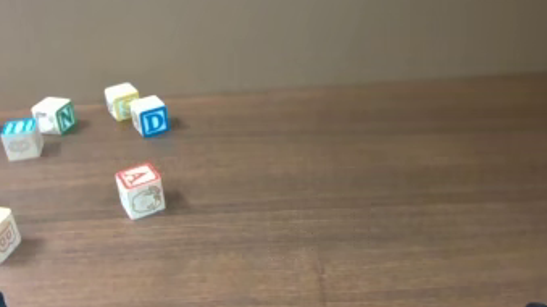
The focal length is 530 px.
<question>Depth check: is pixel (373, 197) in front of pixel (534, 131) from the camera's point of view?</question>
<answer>Yes.</answer>
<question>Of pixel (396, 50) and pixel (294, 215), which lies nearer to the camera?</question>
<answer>Pixel (294, 215).</answer>
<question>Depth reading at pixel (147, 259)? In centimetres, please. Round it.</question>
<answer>Approximately 38 cm.</answer>
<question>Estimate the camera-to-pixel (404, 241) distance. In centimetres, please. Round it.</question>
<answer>Approximately 39 cm.</answer>
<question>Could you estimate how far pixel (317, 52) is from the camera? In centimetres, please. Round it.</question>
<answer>Approximately 62 cm.</answer>
